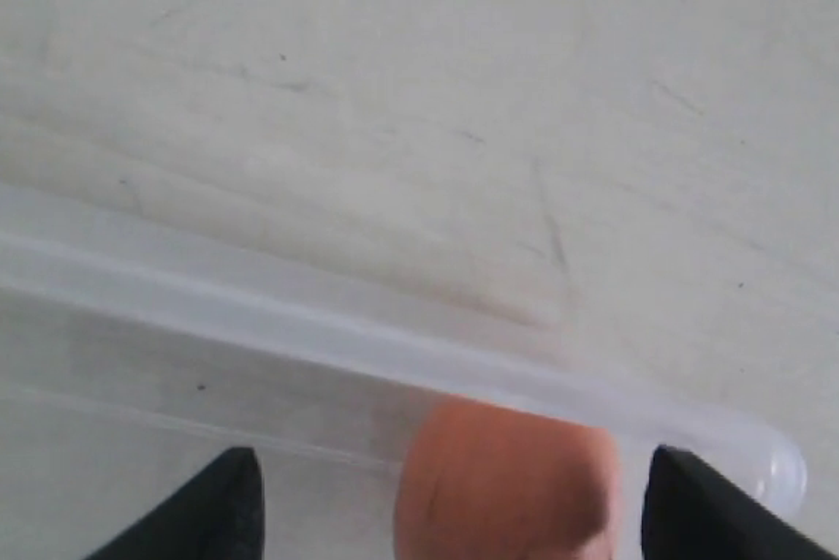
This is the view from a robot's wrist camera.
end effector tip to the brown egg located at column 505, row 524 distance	1 cm
